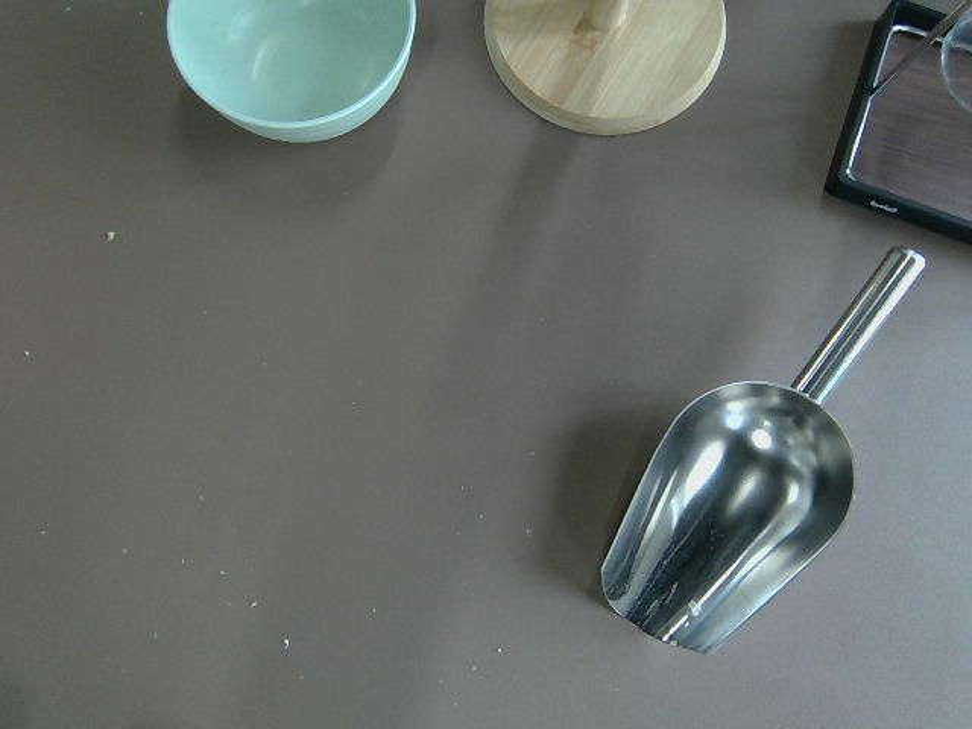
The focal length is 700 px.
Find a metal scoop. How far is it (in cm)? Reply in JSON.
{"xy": [744, 492], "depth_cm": 37.7}
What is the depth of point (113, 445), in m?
0.392
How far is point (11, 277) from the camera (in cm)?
40.9
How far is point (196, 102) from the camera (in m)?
0.432
